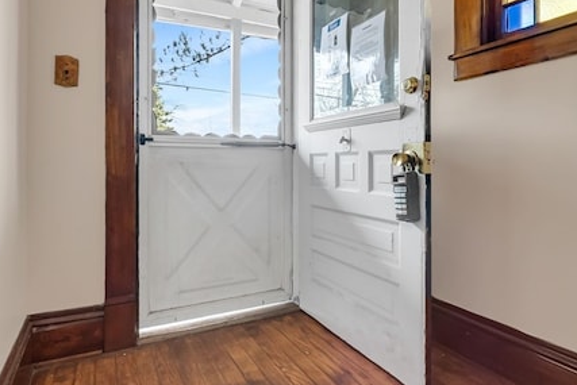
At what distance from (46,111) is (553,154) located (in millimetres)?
1915

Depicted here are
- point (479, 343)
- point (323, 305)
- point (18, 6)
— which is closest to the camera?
point (18, 6)

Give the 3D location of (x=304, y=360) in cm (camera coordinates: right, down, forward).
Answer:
(7, 67, 156)

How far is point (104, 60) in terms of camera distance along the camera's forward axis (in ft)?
5.04

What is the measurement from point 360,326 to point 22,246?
4.44 feet

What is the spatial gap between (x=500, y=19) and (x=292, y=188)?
4.30 feet

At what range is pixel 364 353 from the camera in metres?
1.56

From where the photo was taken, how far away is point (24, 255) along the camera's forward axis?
1.45m

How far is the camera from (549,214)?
1.24 metres

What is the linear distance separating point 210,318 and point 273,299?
365 mm

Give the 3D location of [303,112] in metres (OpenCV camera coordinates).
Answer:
(0.08, -0.44, 1.94)

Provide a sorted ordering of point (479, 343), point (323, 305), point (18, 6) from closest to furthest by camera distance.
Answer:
1. point (18, 6)
2. point (479, 343)
3. point (323, 305)

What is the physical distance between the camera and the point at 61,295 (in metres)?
1.57

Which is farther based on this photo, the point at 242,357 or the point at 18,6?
the point at 242,357

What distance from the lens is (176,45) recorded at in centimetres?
185

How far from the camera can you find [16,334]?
134 centimetres

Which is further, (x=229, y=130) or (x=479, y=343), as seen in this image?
(x=229, y=130)

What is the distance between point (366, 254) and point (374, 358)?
40 centimetres

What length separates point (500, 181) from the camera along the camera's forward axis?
138 cm

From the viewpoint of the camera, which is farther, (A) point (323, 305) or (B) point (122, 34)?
(A) point (323, 305)

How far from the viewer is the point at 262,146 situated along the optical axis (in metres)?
2.03

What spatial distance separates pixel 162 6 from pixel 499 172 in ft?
5.77

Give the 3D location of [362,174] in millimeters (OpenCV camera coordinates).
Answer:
(316, -81, 1520)
